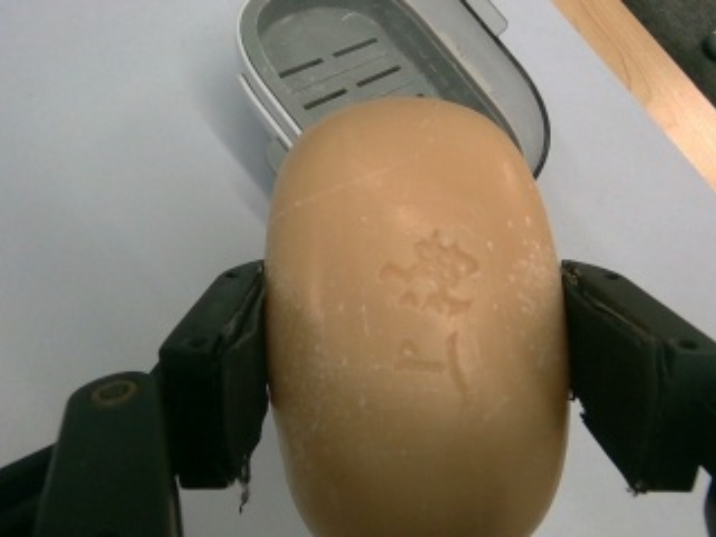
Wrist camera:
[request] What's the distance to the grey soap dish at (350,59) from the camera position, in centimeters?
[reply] 20.5 centimeters
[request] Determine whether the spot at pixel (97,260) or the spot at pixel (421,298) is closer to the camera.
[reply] the spot at pixel (421,298)
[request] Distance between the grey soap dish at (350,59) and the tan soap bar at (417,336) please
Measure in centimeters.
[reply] 16.4 centimeters
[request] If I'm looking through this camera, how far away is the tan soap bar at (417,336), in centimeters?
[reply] 7.5 centimeters
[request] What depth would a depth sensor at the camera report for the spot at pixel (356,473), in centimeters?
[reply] 7.5 centimeters
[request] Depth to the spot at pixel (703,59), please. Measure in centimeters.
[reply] 109.7 centimeters
